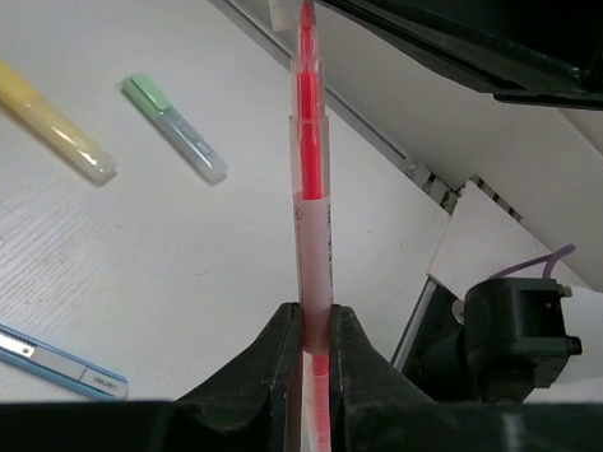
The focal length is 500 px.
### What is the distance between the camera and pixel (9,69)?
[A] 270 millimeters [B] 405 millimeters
B

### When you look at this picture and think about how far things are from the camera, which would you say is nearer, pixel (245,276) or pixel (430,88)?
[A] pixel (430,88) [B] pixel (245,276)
B

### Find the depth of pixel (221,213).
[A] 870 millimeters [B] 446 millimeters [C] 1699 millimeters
B

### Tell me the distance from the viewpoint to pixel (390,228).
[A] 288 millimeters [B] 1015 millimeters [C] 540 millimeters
C

